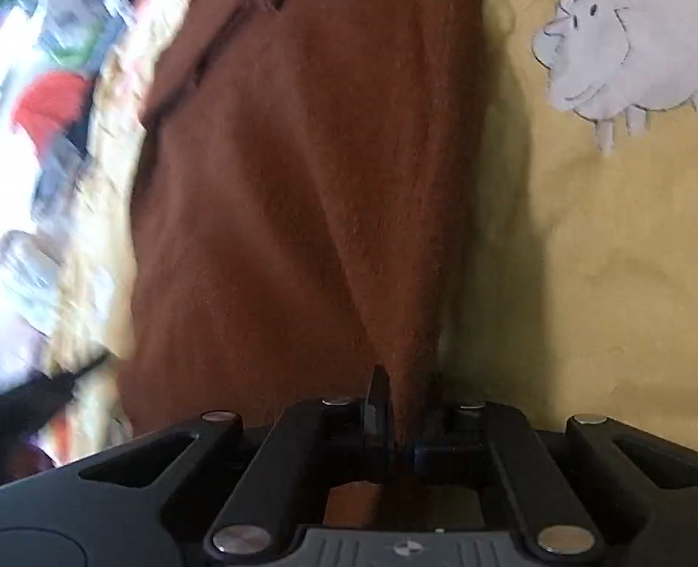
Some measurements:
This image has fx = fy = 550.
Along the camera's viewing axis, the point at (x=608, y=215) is 12 cm out.
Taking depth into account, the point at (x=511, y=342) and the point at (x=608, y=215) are 4 cm apart.
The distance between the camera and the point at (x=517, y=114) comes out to 15 cm.
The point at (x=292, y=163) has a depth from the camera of 24 cm.
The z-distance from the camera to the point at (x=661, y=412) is 10 cm.
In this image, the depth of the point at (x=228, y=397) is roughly 23 cm.
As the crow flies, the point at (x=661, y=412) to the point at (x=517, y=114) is 9 cm.
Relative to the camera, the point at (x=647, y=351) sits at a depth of 10 cm.
